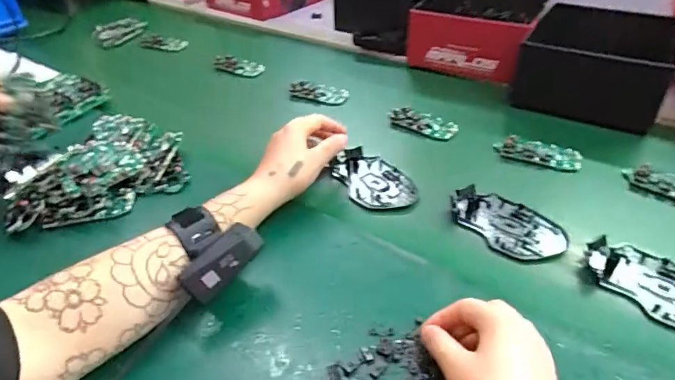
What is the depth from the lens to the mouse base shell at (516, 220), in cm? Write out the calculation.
Edges: (450, 195), (564, 252)
Physical size parallel to the image plane ≈ 13.1 cm
Size in pixels = √((564 − 450)² + (252 − 195)²) = 127 px
Focal length ≈ 450 px
Distance from the camera = focal length × physical size ÷ size in pixels = 450 × 13.1 ÷ 127 = 46.4 cm
